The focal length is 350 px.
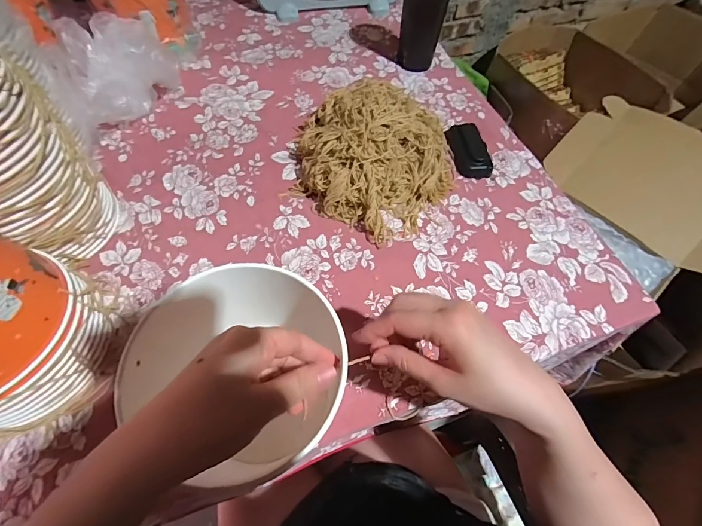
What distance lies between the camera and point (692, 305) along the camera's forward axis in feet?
2.54

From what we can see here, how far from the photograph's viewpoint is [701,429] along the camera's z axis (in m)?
0.69

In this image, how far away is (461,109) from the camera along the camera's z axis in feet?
2.07

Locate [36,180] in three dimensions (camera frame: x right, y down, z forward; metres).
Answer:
(-0.320, -0.084, 0.356)

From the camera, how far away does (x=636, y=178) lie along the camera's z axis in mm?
949

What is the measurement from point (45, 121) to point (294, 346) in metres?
0.36

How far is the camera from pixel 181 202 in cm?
50.0

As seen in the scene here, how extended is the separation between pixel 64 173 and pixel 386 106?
0.39m

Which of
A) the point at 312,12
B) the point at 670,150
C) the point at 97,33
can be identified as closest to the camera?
the point at 97,33

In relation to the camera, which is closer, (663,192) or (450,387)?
(450,387)

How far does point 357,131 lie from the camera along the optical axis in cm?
46.8

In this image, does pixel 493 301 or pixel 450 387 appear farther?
pixel 493 301

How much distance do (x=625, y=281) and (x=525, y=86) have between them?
0.88m

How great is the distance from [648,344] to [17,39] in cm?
124.1

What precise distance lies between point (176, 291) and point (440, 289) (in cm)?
30.4

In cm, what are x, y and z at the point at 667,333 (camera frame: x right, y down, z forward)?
(71.0, 15.8, 78.5)

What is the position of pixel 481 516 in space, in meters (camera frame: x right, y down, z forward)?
(0.189, 0.368, 0.509)

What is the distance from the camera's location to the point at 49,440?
0.35 meters

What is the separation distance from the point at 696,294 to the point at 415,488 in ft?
2.58

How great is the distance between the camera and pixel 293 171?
537 mm

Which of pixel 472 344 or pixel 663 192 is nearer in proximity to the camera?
pixel 472 344

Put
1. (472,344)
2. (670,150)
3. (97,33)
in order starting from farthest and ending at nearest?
(670,150) → (97,33) → (472,344)

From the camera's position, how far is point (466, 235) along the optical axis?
489 millimetres
